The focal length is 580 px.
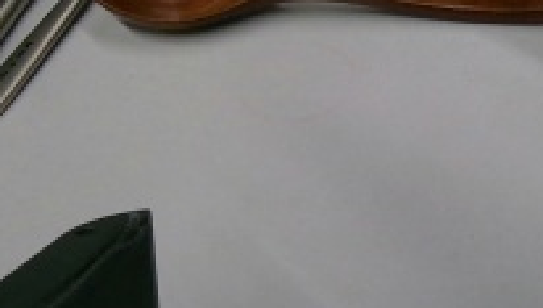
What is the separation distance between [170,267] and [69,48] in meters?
0.111

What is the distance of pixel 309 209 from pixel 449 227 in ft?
0.129

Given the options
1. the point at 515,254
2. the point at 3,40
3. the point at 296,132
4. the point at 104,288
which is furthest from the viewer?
the point at 3,40

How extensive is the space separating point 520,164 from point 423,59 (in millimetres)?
54

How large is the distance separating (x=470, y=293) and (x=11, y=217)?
0.134 metres

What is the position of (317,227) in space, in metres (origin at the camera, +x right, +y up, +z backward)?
(0.013, -0.020, -0.157)

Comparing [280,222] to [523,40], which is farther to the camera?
[523,40]

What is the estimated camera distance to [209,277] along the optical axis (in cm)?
15.4

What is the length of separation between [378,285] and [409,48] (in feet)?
0.302

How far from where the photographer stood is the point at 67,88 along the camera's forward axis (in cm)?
21.6

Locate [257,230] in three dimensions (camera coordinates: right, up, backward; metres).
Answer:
(-0.003, -0.021, -0.161)

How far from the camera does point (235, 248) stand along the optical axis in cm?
15.8

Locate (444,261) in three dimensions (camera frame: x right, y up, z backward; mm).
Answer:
(45, -28, -142)

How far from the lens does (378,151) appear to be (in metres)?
0.170

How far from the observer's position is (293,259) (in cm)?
15.2

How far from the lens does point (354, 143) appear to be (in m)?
0.174

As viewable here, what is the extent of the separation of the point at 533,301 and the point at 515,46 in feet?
0.313

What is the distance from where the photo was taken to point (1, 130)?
208 mm

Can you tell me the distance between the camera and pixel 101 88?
8.38 inches

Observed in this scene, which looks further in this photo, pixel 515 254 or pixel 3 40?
pixel 3 40

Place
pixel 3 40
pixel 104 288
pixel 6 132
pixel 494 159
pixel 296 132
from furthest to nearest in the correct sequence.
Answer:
1. pixel 3 40
2. pixel 6 132
3. pixel 296 132
4. pixel 494 159
5. pixel 104 288

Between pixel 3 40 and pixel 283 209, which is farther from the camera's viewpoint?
pixel 3 40

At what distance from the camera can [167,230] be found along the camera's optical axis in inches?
6.56
